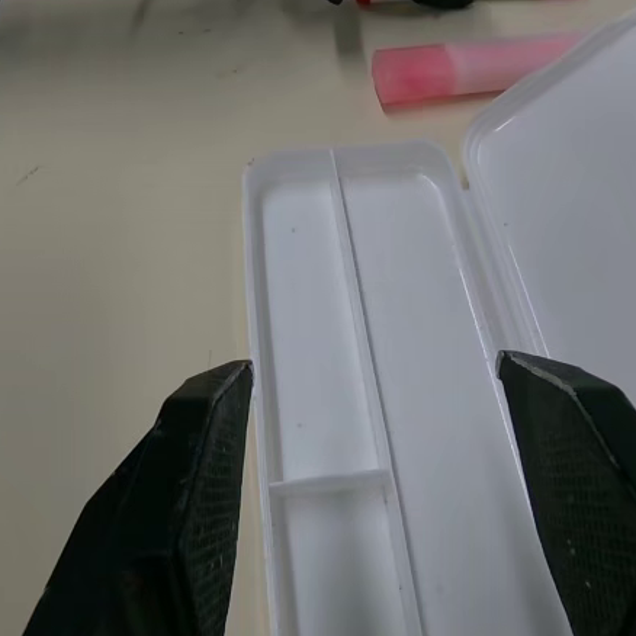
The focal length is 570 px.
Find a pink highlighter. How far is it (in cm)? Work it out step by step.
Pixel: (411, 74)
Edges: (475, 42), (479, 92)
Size in pixels = sqrt((479 - 475)**2 + (92 - 42)**2) = 50 px
Real size ~ 2.4 cm
Depth = focal length * real size / size in pixels = 570 * 2.4 / 50 = 27.4 cm
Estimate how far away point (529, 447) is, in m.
0.093
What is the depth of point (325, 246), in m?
0.221
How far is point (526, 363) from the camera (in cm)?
9.5
